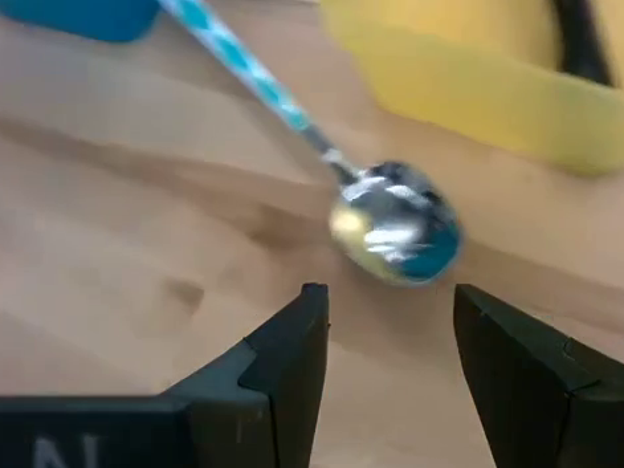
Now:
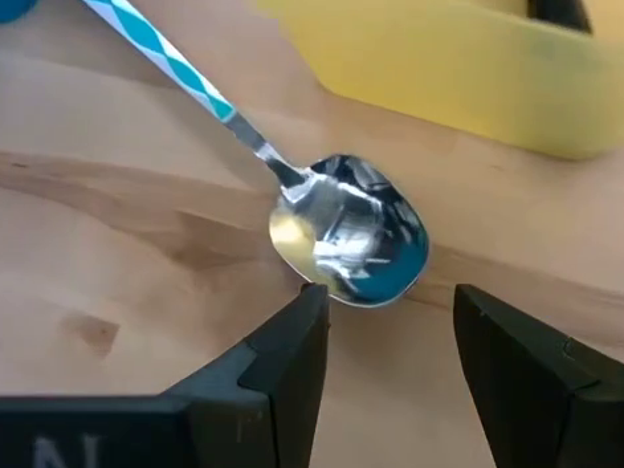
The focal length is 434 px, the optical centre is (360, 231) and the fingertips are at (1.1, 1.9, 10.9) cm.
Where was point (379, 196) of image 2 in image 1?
[422, 198]
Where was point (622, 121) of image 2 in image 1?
out of view
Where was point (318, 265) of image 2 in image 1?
[368, 251]
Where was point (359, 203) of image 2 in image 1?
[405, 202]
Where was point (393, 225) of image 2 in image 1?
[430, 222]
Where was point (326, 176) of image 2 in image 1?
[379, 179]
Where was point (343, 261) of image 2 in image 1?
[389, 248]
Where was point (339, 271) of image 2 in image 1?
[384, 256]
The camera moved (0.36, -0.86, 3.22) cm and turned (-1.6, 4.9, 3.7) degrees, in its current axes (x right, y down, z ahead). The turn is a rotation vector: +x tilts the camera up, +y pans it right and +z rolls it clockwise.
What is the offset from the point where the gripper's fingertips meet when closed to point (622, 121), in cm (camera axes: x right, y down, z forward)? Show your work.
Match in image 1: out of view, so can't triangulate
Depth ≈ 11.0 cm
Right of the camera = (x - centre x) * depth / focal length = (622 - 360) * 11.0 / 434 = 6.6 cm
Down from the camera = (y - centre y) * depth / focal length = (121 - 231) * 11.0 / 434 = -2.8 cm
Offset = (right, down, depth) - fingertips = (6.6, -2.8, 11.0) - (1.1, 1.9, 10.9) = (5.5, -4.7, 0.1) cm
Is that point where the fingertips would close? no
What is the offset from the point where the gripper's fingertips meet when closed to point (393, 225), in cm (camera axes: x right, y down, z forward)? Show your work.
Match in image 1: (430, 222)
Lens distortion: small, but there's too little parallax to triangulate reliably
Depth ≈ 13.2 cm
Right of the camera = (x - centre x) * depth / focal length = (393 - 360) * 13.2 / 434 = 1.0 cm
Down from the camera = (y - centre y) * depth / focal length = (225 - 231) * 13.2 / 434 = -0.2 cm
Offset = (right, down, depth) - fingertips = (1.0, -0.2, 13.2) - (1.1, 1.9, 10.9) = (-0.1, -2.1, 2.3) cm
Is that point where the fingertips would close? no
